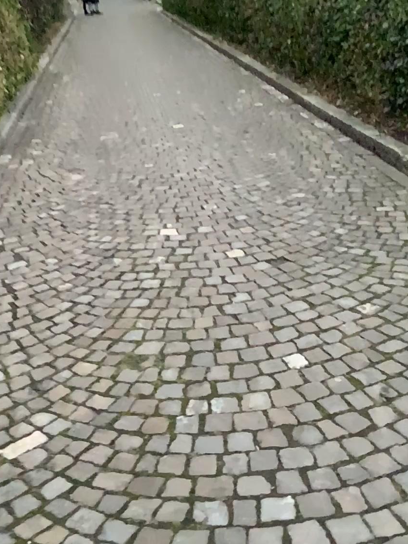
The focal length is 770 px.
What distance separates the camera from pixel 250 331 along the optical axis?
3194 millimetres

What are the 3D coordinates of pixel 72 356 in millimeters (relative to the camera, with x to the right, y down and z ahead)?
(-532, 341, 3131)

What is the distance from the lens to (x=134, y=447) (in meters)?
2.51

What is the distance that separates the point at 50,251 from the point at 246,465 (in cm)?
226

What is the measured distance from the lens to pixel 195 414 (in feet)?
8.72

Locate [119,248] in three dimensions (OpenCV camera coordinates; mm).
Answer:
(-468, -134, 4249)

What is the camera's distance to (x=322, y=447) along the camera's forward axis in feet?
7.97

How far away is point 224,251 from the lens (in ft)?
13.3

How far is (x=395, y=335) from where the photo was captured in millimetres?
3066

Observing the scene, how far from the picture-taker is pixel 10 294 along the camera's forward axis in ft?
12.3

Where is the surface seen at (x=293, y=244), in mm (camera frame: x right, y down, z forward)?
(476, -148, 4080)

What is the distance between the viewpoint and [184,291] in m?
3.64

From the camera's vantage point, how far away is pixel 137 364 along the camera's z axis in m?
3.03
